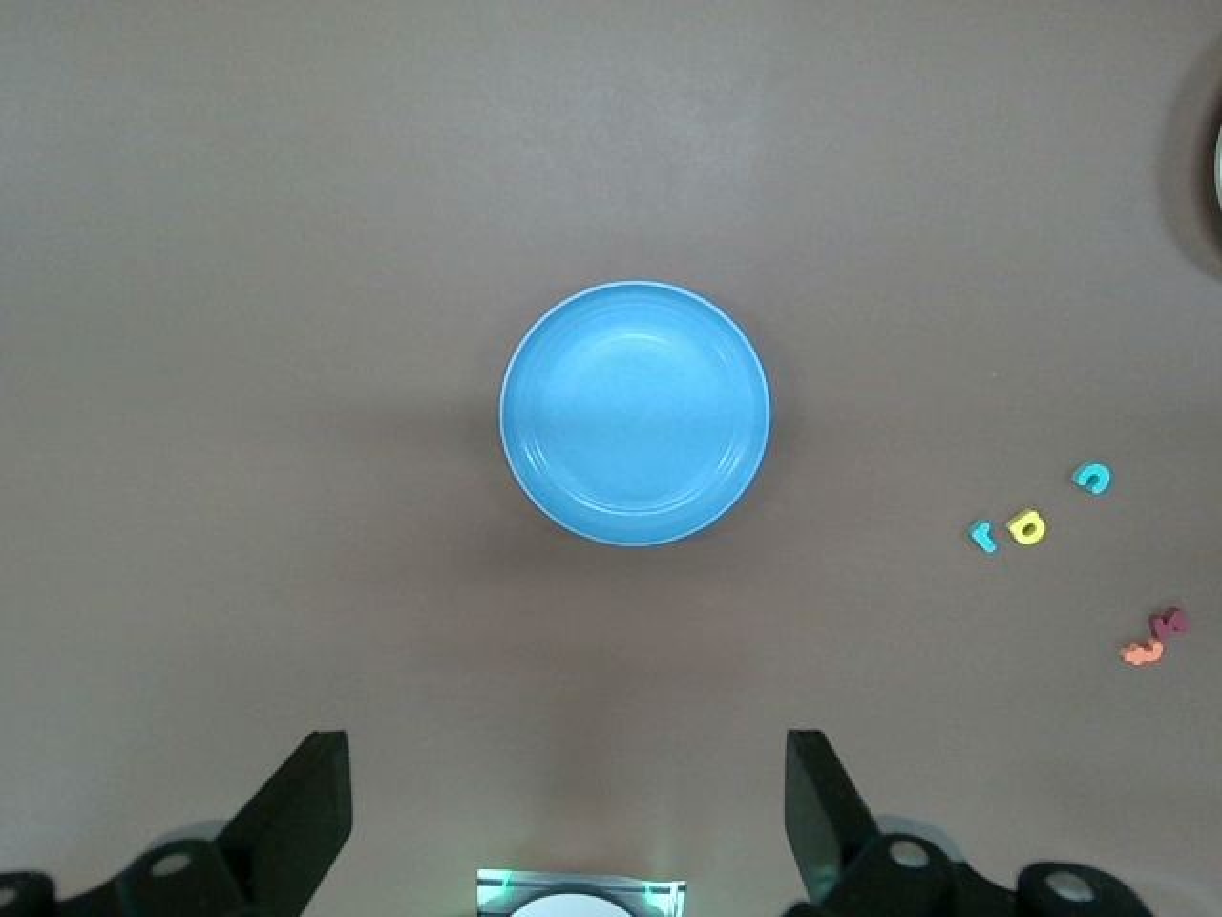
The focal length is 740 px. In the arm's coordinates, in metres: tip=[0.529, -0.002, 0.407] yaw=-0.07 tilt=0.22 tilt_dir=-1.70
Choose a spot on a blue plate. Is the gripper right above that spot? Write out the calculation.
Blue plate: at (634, 392)
Spot straight below the gripper: (608, 386)
Error right in the picture ≈ 0.019 m
Error up in the picture ≈ -0.006 m
Picture right, in the arm's axes = (cos(yaw), sin(yaw)) = (cos(-0.07), sin(-0.07)) = (0.998, -0.070)
Picture up, in the arm's axes = (-sin(yaw), cos(yaw)) = (0.070, 0.998)
Move = error right × picture right + error up × picture up = 0.019 × (0.998, -0.070) + (-0.006) × (0.070, 0.998) = (0.019, -0.007) m
Goal = tip + move = (0.529, -0.002) + (0.019, -0.007) = (0.548, -0.009) m
Distance to move = √(0.019² + (-0.007)²) = 0.02025 m
Lined up (within 0.02 m)? 0.02025 ≥ 0.02, so no
